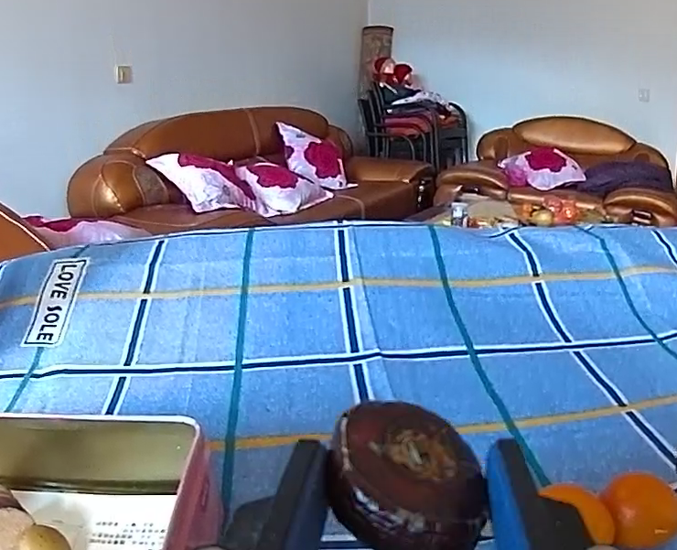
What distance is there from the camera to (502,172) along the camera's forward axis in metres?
3.411

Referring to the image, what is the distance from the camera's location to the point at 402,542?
101 mm

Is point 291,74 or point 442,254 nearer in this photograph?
point 442,254

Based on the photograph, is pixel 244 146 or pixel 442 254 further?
pixel 244 146

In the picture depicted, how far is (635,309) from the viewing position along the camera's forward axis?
0.414 metres

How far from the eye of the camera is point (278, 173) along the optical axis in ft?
9.022

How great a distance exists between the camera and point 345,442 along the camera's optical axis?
0.113 m

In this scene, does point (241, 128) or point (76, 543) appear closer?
point (76, 543)

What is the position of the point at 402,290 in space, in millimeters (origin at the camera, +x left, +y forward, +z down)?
(-48, 423, 12)

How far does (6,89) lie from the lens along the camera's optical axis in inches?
80.60

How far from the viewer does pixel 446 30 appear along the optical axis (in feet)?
13.726

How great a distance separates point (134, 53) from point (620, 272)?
278.9 centimetres

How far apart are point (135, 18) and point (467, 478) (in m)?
3.036

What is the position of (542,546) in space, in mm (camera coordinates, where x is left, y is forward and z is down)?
(-31, 76, 43)

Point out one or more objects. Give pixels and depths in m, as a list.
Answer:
- dark brown flat fruit (407, 482): 0.106 m
- open tin box (58, 435): 0.236 m

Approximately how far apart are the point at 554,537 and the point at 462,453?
3.8 centimetres

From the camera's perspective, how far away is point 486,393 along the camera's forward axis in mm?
326

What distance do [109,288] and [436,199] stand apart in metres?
3.124
